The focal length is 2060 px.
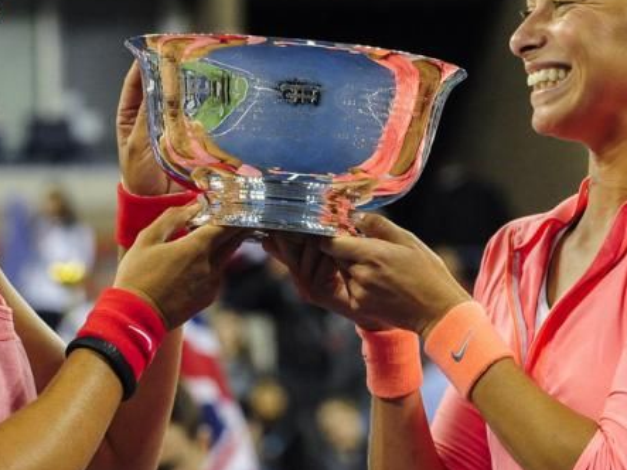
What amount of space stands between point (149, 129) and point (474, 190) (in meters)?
12.5

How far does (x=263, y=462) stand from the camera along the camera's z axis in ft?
33.1

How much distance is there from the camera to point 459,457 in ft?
8.31

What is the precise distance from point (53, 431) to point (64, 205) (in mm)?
10879

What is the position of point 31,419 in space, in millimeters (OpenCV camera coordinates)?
(-296, 195, 2155)

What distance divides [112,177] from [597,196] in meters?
14.1

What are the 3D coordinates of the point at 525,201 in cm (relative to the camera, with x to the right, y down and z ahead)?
(197, -31, 1932)

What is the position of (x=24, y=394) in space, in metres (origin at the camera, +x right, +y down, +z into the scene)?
(-0.33, 0.18, 2.31)

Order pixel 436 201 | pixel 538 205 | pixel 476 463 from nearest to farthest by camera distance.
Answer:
pixel 476 463 → pixel 436 201 → pixel 538 205

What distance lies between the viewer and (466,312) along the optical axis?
227cm

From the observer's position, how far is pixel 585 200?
8.17ft

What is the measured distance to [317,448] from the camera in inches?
410

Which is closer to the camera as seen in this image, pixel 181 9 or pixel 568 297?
pixel 568 297

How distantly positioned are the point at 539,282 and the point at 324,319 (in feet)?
35.5

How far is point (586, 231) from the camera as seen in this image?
2.45m

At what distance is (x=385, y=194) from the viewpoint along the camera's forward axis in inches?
94.1

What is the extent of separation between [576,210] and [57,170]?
14.2 metres

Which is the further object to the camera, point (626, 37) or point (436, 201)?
point (436, 201)

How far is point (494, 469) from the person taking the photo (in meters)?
2.43

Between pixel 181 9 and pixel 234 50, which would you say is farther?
pixel 181 9

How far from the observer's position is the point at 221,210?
7.72 feet

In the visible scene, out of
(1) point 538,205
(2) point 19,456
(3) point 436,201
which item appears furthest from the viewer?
(1) point 538,205

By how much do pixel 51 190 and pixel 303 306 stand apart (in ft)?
5.93
